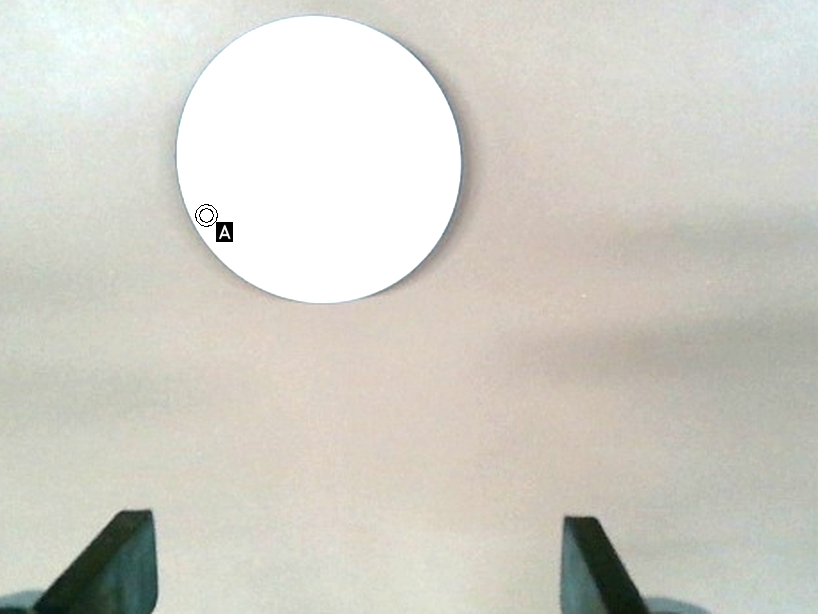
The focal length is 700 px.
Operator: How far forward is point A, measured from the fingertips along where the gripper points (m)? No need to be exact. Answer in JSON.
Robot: {"value_m": 0.35}
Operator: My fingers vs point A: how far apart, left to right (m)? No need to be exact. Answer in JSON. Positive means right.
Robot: {"right_m": -0.13}
